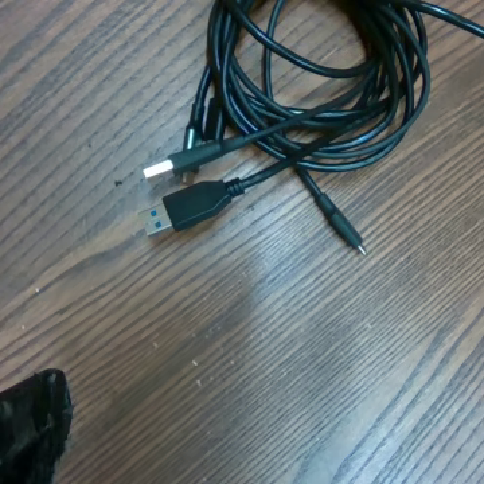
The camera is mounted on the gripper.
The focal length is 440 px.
Input: The coil at [315, 93] is on the left or the right of the end effector?
Output: Right!
Input: What's the distance between the gripper's fingertips and the thin barrel plug at [354, 242]? Roughly is fine.
Output: About 15 cm.
Input: how far is the coil at [315, 93] in front of gripper along the direction its pointing
Roughly is fine.
Output: About 19 cm along the axis.
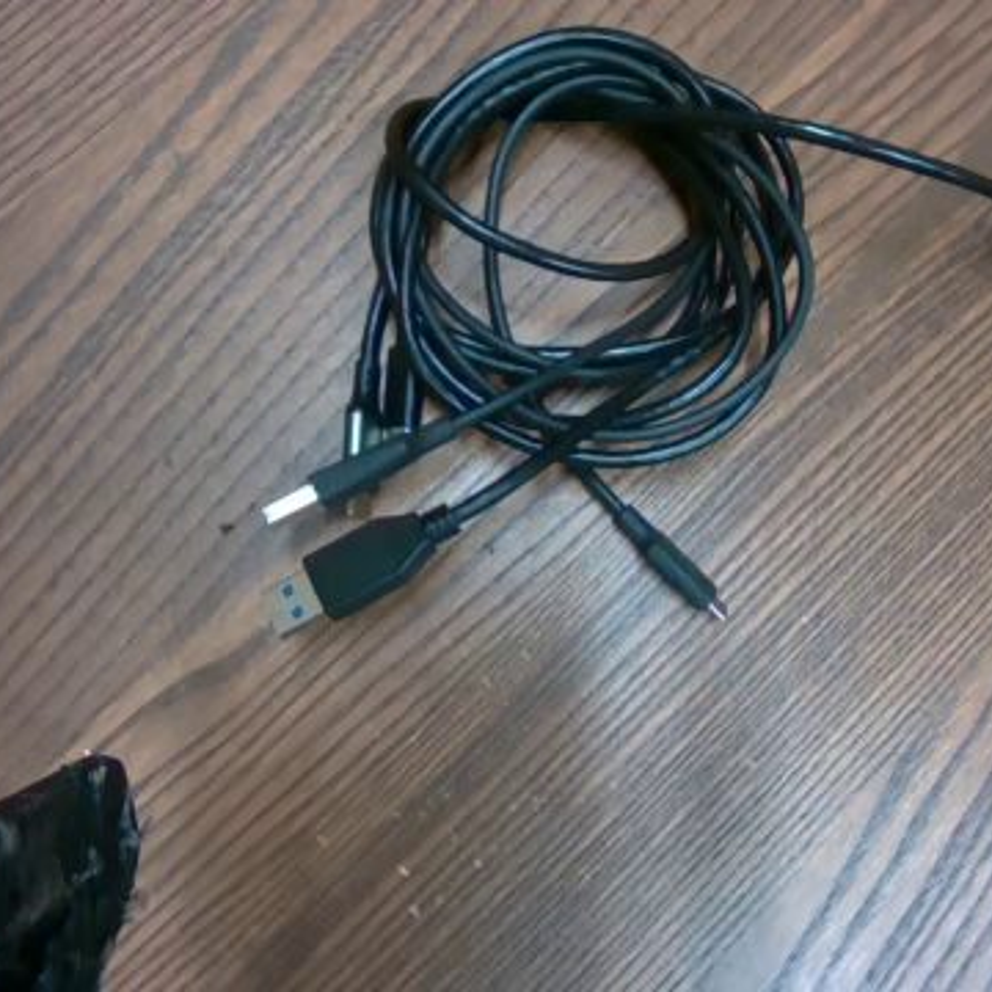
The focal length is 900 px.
Input: The blue-tipped USB plug at [348, 574] is on the left or the right of the end effector?
Output: Left!
Input: how far is the blue-tipped USB plug at [348, 574] in front of gripper along the direction its pointing
Roughly is fine.
Output: About 11 cm along the axis.
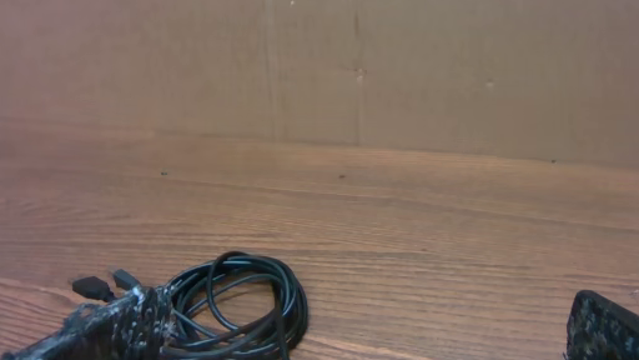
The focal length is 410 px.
Input: The coil at [234, 308] is on the left or the right of the end effector?
Output: Left!
Input: how far is the coil at [234, 308] in front of gripper along the direction its pointing
Roughly is fine.
Output: About 19 cm along the axis.
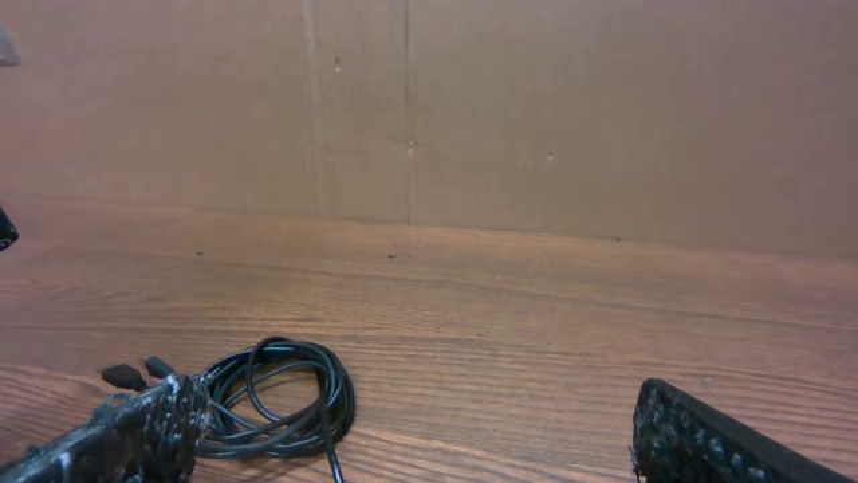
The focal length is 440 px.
Input: The coil at [335, 395] is on the left or the right of the end effector?
Output: Left!
Input: how far is the coil at [335, 395] in front of gripper along the direction its pointing
Roughly is fine.
Output: About 17 cm along the axis.
